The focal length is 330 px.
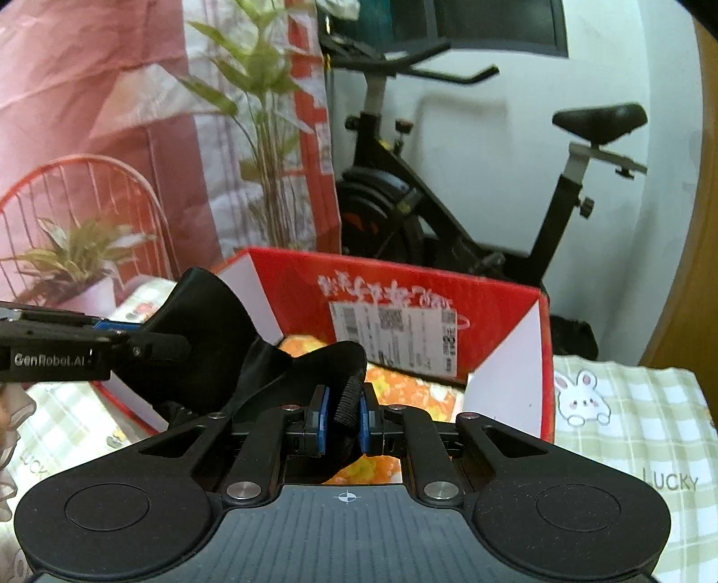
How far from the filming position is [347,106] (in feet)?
3.196

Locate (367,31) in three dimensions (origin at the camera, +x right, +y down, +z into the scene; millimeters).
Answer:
(99, -1242, 1078)

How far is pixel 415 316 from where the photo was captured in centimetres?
31.1

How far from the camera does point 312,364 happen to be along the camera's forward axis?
0.517ft

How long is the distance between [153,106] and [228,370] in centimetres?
58.8

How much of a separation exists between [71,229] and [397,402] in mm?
612

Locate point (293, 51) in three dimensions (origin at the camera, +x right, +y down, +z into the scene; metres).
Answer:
(-0.130, -0.667, 0.651)

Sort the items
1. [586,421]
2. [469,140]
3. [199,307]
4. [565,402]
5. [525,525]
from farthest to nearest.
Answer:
[469,140], [565,402], [586,421], [199,307], [525,525]

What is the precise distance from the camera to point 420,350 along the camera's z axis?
327 mm

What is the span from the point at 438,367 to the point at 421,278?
97 mm

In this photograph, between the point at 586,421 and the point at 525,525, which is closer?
the point at 525,525

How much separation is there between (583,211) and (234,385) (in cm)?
82.6

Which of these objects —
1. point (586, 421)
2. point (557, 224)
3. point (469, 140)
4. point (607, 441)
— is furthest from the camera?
point (469, 140)

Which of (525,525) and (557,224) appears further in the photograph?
(557,224)

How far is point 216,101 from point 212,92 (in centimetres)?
2.3

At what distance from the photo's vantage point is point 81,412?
327mm

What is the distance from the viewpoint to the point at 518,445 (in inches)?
2.81

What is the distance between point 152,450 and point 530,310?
0.280 metres

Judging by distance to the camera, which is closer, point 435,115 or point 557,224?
point 557,224

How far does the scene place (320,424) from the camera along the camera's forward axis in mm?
95

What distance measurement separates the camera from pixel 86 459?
269mm

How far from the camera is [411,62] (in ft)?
1.734

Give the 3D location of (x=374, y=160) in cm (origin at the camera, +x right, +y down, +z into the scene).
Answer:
(9.0, -46.5, 94.1)
